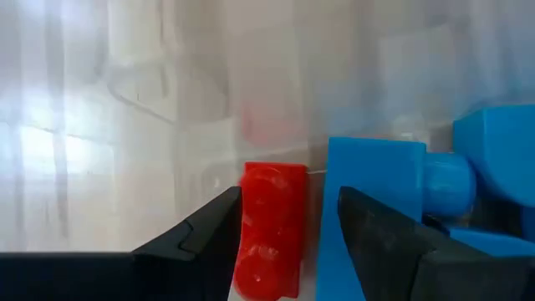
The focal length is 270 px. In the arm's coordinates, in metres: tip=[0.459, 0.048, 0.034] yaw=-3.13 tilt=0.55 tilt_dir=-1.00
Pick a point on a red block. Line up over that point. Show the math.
Red block: pixel (269, 230)
Where the gripper would land: (303, 197)
Gap right in the picture ≈ -0.015 m
Gap up in the picture ≈ -0.015 m
Picture right, in the arm's axes = (cos(yaw), sin(yaw)) = (cos(-3.13), sin(-3.13)) = (-1.000, -0.012)
Picture up, in the arm's axes = (-sin(yaw), cos(yaw)) = (0.012, -1.000)
Move = gap right × picture right + gap up × picture up = -0.015 × (-1.000, -0.012) + (-0.015) × (0.012, -1.000) = (0.015, 0.015) m
Goal = tip + move = (0.459, 0.048) + (0.015, 0.015) = (0.474, 0.063) m
Distance to move = √(0.015² + 0.015²) = 0.021 m
Lined up before moving (within 0.02 m)? 0.021 ≥ 0.02, so no
